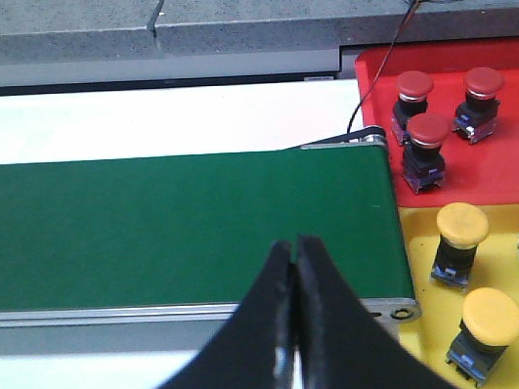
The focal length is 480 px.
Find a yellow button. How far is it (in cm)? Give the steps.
Pixel: (493, 318)
Edge pixels: (473, 335), (511, 298)
Size in the image = √((511 - 473)² + (335 - 298)²) = 53 px
Actual size ≈ 3.6 cm
Distance from the camera = focal length · actual size / size in the image = 480 · 3.6 / 53 = 32.6 cm
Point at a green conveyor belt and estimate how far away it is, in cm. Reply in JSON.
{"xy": [167, 230], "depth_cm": 38.7}
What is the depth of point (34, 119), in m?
0.615
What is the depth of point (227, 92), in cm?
62.6
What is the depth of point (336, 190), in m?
0.402
